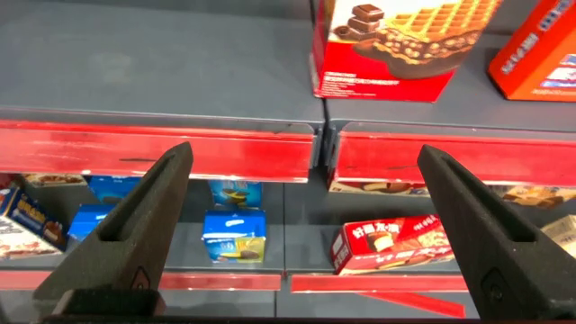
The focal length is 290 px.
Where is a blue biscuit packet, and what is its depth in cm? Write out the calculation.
Position in the image: (235, 229)
Edges: (202, 236), (265, 236)
Size in pixels = 265 − 202 = 63 px
Physical size ≈ 9.6 cm
Distance from the camera = focal length × physical size ÷ size in pixels = 290 × 9.6 ÷ 63 = 44.2 cm
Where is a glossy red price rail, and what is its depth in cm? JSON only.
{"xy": [50, 148], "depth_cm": 20.7}
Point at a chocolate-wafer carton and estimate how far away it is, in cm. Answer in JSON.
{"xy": [392, 46], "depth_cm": 19.3}
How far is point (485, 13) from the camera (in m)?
0.176
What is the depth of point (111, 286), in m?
0.062
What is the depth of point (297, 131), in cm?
21.2
